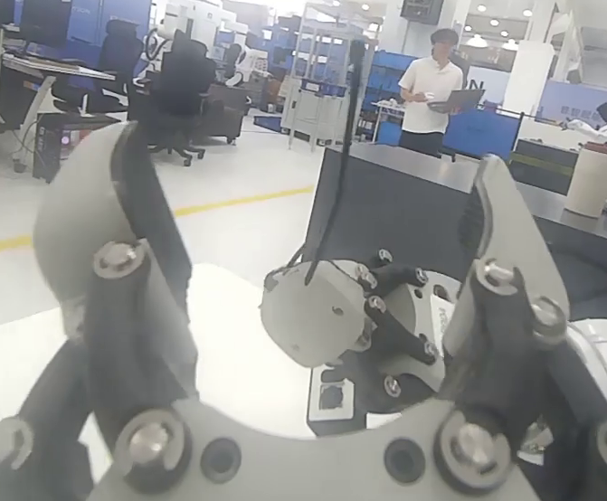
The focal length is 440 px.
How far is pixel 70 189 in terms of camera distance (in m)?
0.113

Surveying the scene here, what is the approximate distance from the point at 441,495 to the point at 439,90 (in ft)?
11.739

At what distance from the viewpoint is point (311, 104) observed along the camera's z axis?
571.6cm

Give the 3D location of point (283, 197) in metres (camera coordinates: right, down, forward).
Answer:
(-0.173, -0.462, 3.808)

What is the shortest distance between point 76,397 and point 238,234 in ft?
9.245

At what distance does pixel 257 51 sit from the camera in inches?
244.63

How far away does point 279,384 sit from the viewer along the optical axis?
1.912ft

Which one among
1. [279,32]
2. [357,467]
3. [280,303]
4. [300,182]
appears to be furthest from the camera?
[279,32]

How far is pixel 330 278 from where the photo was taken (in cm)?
26.0

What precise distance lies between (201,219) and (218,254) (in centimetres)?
49.8

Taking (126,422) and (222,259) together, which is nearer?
(126,422)

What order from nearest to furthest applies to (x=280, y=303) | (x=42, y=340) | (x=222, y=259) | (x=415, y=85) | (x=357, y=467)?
(x=357, y=467) < (x=280, y=303) < (x=42, y=340) < (x=222, y=259) < (x=415, y=85)

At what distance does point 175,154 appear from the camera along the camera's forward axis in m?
4.225

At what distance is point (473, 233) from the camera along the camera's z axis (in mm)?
127

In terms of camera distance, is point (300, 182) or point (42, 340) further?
point (300, 182)

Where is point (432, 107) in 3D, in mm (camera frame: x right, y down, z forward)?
(1024, -1115, 3251)

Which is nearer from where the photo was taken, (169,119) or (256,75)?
(169,119)

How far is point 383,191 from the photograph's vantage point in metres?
0.997

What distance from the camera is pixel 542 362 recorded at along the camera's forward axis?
0.094m

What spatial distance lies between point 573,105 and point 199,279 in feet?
24.852

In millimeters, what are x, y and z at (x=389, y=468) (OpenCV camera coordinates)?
(14, 35, 77)

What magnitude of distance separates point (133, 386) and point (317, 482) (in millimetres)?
38

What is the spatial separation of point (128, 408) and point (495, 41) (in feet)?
28.818
